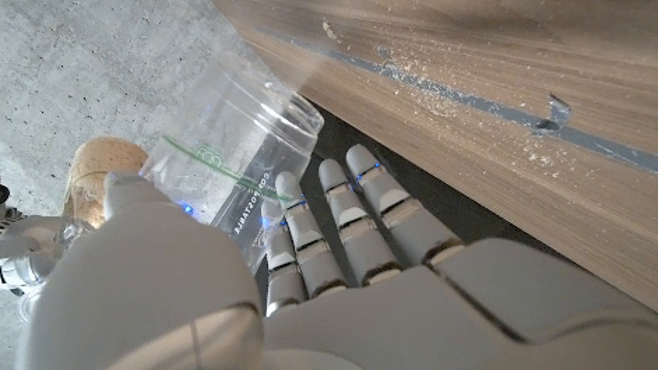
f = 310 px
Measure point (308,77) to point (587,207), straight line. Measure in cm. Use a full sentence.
Going straight from point (308,77) to point (587,207) covers 49.9 cm.
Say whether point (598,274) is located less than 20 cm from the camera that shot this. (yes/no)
no
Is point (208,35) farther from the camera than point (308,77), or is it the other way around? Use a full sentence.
As for point (208,35) and point (308,77), the farther away is point (208,35).
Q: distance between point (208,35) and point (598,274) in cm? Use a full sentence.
Point (208,35) and point (598,274) are 87.7 cm apart.
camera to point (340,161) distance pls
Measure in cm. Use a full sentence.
Point (340,161) is at a depth of 77.0 cm.
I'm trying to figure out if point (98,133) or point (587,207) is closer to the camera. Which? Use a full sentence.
In this photo, of point (98,133) and point (587,207), the one closer to the camera is point (587,207).
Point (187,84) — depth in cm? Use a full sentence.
Point (187,84) sits 82.9 cm from the camera.
